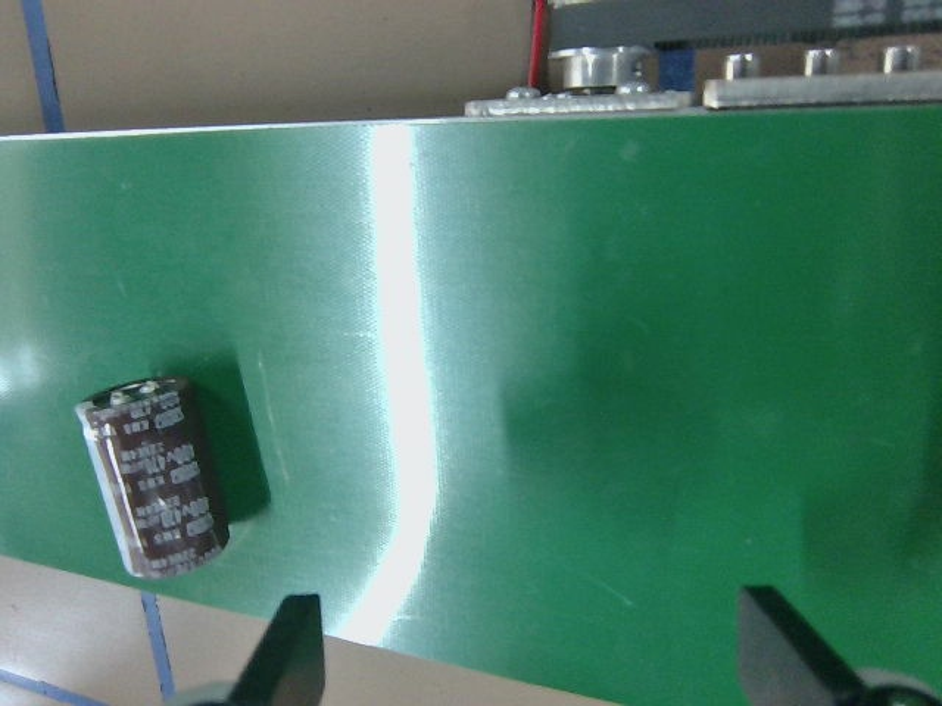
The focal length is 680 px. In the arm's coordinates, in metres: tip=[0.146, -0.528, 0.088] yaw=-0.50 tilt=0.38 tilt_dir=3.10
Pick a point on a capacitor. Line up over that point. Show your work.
Capacitor: at (144, 437)
Going straight down, the gripper lands at: (547, 557)
Gap right in the picture ≈ -0.110 m
Gap up in the picture ≈ 0.029 m
Picture right, in the arm's axes = (cos(yaw), sin(yaw)) = (cos(-0.50), sin(-0.50)) = (0.878, -0.479)
Picture up, in the arm's axes = (-sin(yaw), cos(yaw)) = (0.479, 0.878)
Move = gap right × picture right + gap up × picture up = -0.110 × (0.878, -0.479) + 0.029 × (0.479, 0.878) = (-0.083, 0.078) m
Target = tip + move = (0.146, -0.528) + (-0.083, 0.078) = (0.063, -0.450) m
Distance to move = √((-0.083)² + 0.078²) = 0.114 m
Lined up before the move (within 0.02 m)? 0.114 ≥ 0.02, so no
